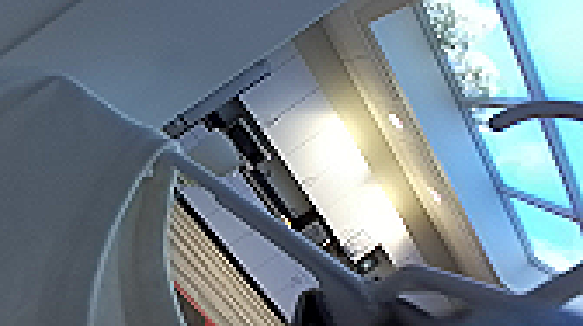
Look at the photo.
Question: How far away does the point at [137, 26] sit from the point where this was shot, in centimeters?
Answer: 23.1 cm.

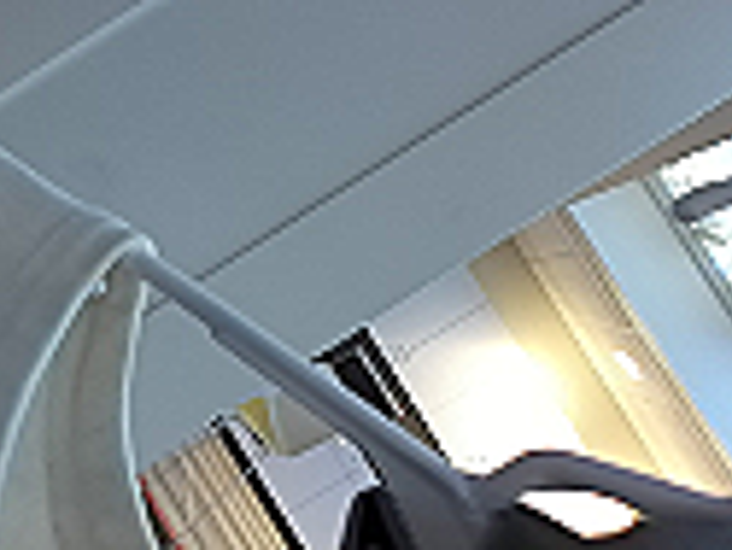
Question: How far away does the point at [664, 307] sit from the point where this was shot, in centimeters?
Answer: 330.1 cm.

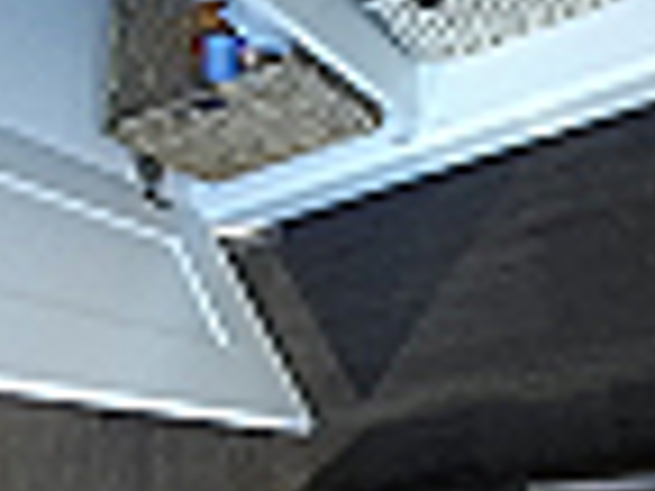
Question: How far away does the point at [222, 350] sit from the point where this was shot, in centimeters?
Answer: 103.9 cm.

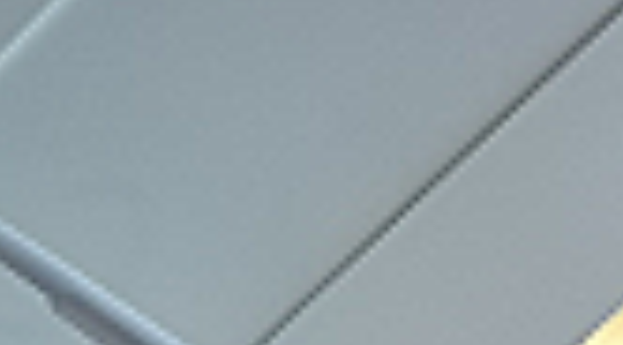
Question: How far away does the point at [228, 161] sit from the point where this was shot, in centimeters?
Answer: 32.7 cm.

